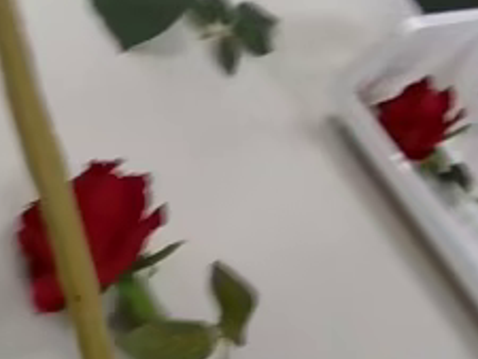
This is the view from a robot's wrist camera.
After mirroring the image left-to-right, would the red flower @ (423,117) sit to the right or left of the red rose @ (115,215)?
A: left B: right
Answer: A
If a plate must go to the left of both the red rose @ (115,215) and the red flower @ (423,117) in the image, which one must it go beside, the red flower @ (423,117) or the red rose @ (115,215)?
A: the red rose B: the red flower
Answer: A
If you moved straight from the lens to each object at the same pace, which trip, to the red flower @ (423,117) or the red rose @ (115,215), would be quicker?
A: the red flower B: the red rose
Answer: B
